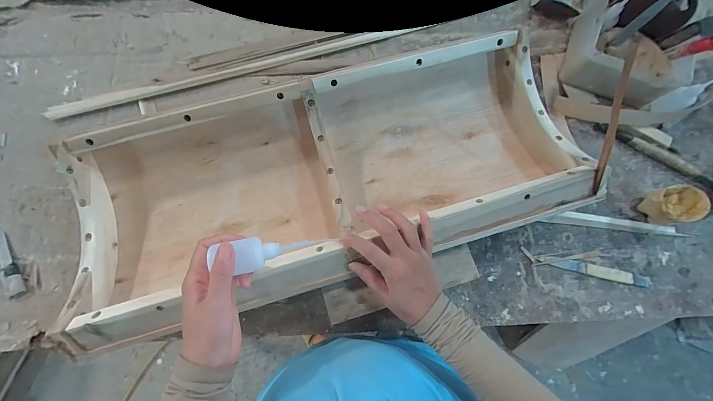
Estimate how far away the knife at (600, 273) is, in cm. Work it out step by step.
Edges: (536, 257), (651, 284)
True span across the view ≈ 18.2 cm
Span in pixels = √((651 - 536)² + (284 - 257)²) = 118 px
Focal length ≈ 300 px
Distance = focal length · true span / span in pixels = 300 · 18.2 / 118 = 46.3 cm
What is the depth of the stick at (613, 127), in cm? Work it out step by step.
Edges: (633, 42), (594, 195)
True span across the view ≈ 18.7 cm
Span in pixels = √((633 - 594)² + (195 - 42)²) = 158 px
Distance = focal length · true span / span in pixels = 300 · 18.7 / 158 = 35.5 cm
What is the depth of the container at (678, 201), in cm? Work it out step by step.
Edges: (636, 208), (710, 201)
True span across the view ≈ 11.4 cm
Span in pixels = √((710 - 636)² + (208 - 201)²) = 74 px
Distance = focal length · true span / span in pixels = 300 · 11.4 / 74 = 46.2 cm
